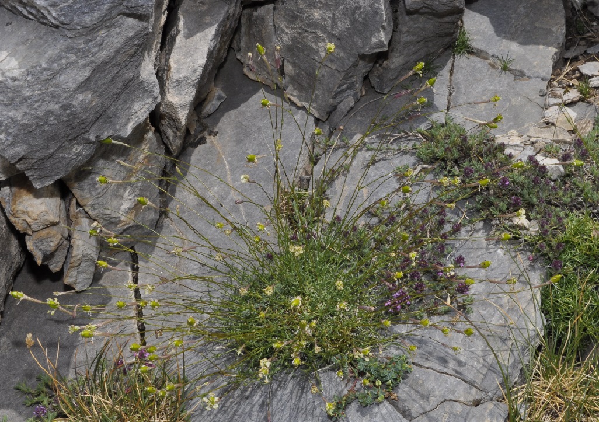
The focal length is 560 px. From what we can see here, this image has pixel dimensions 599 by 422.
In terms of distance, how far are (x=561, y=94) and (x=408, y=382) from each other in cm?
288

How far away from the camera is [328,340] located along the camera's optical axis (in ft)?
11.7

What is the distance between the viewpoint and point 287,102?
4.96m

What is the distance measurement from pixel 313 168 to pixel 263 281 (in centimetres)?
105

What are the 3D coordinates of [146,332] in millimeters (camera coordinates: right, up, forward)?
(-1134, -902, 4172)

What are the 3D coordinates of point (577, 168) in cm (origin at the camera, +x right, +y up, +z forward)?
(204, 31, 412)

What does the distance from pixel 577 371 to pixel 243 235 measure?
7.70 ft

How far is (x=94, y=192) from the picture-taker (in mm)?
4082

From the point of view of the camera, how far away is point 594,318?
3658 millimetres

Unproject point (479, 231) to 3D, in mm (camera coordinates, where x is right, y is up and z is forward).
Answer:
(1300, -147, 4055)

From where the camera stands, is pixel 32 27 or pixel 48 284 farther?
pixel 48 284

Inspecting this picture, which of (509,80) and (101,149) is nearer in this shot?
(101,149)

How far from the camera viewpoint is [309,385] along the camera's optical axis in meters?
3.65

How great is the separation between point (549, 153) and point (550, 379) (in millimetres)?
1719

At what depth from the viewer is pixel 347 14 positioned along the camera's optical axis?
14.6 ft

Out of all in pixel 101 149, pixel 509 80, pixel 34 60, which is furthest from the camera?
pixel 509 80

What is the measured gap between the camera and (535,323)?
11.9 ft

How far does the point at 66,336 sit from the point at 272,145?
219cm

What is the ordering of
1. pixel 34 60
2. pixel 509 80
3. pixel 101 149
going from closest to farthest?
pixel 34 60 → pixel 101 149 → pixel 509 80

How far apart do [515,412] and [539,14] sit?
349 centimetres

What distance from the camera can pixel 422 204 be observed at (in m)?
4.15

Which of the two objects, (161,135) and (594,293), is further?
(161,135)

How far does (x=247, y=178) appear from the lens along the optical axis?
132 inches
